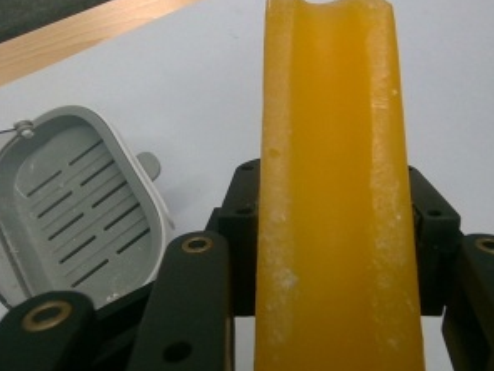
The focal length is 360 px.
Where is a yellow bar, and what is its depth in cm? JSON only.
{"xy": [337, 308], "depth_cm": 7.0}
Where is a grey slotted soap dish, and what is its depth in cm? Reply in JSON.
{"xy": [77, 226], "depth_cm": 20.7}
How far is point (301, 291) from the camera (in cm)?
7.1
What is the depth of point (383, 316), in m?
0.070
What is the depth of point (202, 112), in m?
0.276
